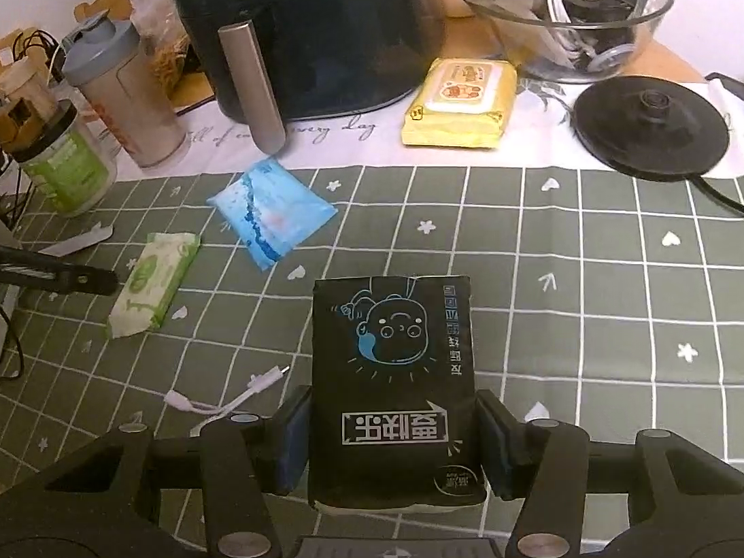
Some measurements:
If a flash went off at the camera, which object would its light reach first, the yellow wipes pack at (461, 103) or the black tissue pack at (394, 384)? the black tissue pack
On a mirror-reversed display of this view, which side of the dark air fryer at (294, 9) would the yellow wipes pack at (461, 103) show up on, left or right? left
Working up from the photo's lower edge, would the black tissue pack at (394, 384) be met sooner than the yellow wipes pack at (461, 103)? yes
